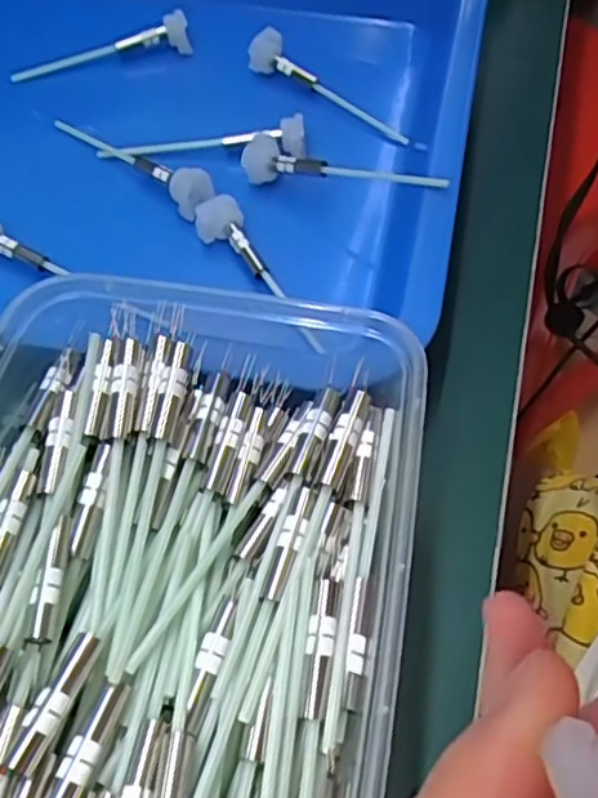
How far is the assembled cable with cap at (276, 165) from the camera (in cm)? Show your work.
Edge pixels: (249, 142), (444, 190)
Real span ≈ 7.8 cm
Span in pixels = √((444 − 249)² + (190 − 142)²) = 201 px
Focal length ≈ 760 px
Distance = focal length × real span ÷ span in pixels = 760 × 7.8 ÷ 201 = 29.5 cm
